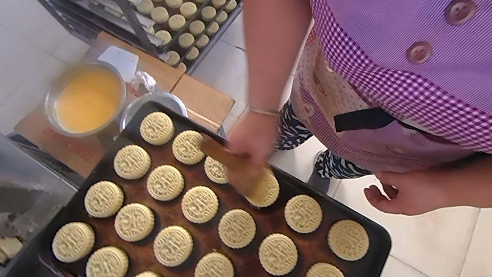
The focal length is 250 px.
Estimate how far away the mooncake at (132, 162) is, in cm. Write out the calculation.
Edge pixels: (113, 162), (151, 162)
Actual span ≈ 8.3 cm
Span in pixels = 151 - 113 = 38 px
Depth = focal length × actual span / span in pixels = 250 × 8.3 / 38 = 54.6 cm
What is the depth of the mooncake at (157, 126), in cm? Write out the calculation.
Edge pixels: (139, 128), (174, 128)
Actual span ≈ 7.9 cm
Span in pixels = 174 - 139 = 35 px
Depth = focal length × actual span / span in pixels = 250 × 7.9 / 35 = 56.4 cm
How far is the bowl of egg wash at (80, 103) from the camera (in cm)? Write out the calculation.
Edge pixels: (44, 99), (126, 99)
Actual span ≈ 23.6 cm
Span in pixels = 126 - 44 = 82 px
Depth = focal length × actual span / span in pixels = 250 × 23.6 / 82 = 72.0 cm
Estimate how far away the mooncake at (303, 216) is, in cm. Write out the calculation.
Edge pixels: (303, 194), (303, 233)
Actual span ≈ 7.9 cm
Span in pixels = 233 - 194 = 39 px
Depth = focal length × actual span / span in pixels = 250 × 7.9 / 39 = 50.6 cm
